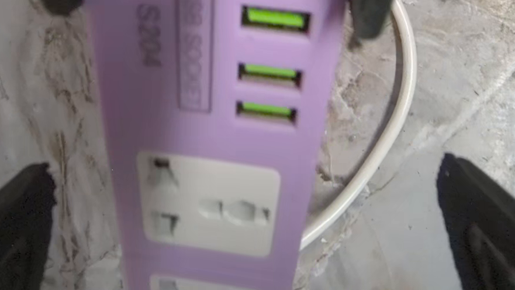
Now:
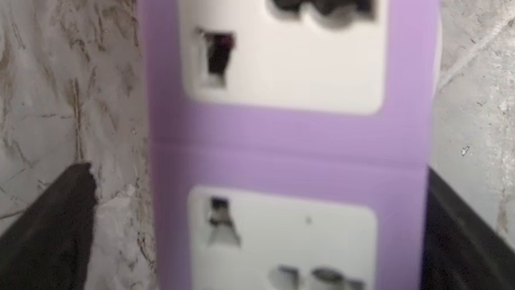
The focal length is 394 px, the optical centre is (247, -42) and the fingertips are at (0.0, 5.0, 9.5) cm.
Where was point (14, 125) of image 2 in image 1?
out of view
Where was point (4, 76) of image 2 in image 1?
out of view
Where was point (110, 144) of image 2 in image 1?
[98, 202]
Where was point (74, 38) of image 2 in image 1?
[60, 88]
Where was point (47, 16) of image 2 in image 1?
[31, 64]
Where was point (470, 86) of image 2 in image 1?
[475, 140]
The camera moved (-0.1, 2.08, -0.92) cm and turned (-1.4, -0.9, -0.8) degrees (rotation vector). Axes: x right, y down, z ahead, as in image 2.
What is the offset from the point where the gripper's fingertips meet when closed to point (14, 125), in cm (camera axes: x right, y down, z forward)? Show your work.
Match in image 1: out of view, so can't triangulate
Depth by eye ~ 28.4 cm
Right of the camera ~ -16.8 cm
Down from the camera ~ 11.2 cm
From the fingertips = (right, down, depth) - fingertips = (-16.8, 11.2, 28.4) - (0.0, 5.0, 9.5) = (-16.8, 6.2, 18.9) cm
Between the fingers? no
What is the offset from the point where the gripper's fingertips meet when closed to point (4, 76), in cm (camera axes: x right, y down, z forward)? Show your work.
Match in image 1: out of view, so can't triangulate
Depth by eye ~ 28.8 cm
Right of the camera ~ -17.7 cm
Down from the camera ~ 8.0 cm
From the fingertips = (right, down, depth) - fingertips = (-17.7, 8.0, 28.8) - (0.0, 5.0, 9.5) = (-17.7, 3.0, 19.3) cm
Between the fingers? no
